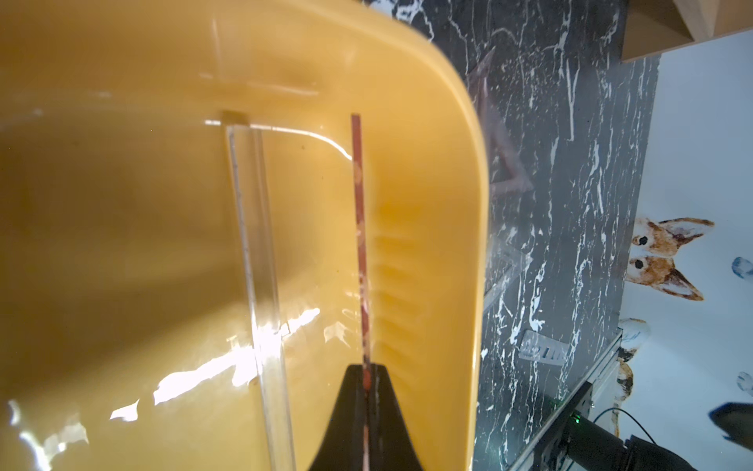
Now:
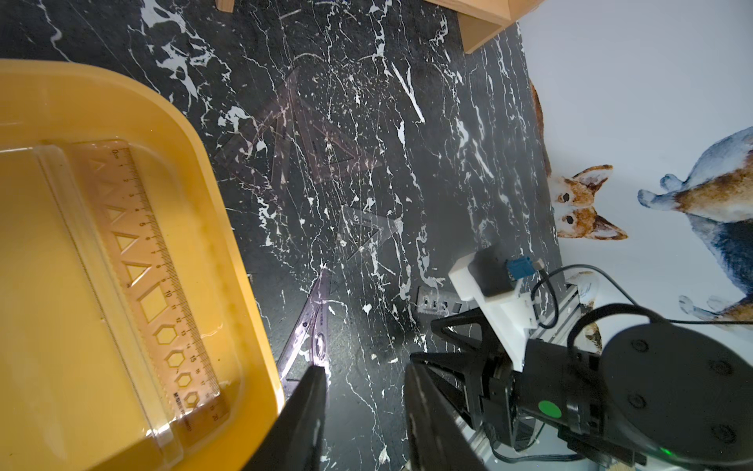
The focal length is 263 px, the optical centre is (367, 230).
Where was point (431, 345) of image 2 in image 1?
[519, 392]
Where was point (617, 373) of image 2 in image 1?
moved
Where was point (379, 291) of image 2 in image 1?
[496, 335]
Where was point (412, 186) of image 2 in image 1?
[546, 216]
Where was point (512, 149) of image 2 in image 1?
[622, 182]
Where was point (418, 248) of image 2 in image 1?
[534, 287]
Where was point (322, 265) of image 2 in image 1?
hidden
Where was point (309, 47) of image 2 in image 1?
[507, 21]
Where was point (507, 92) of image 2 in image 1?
[636, 116]
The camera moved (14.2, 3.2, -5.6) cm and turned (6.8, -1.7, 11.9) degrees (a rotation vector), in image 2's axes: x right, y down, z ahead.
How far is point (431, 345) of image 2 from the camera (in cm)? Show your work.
In image 1: (519, 392)
Lens distortion: small, but non-square pixels can throw off triangulation
Depth ≈ 34.1 cm
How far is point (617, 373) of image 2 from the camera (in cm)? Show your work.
In image 1: it moved, so can't triangulate
Depth ≈ 16.5 cm
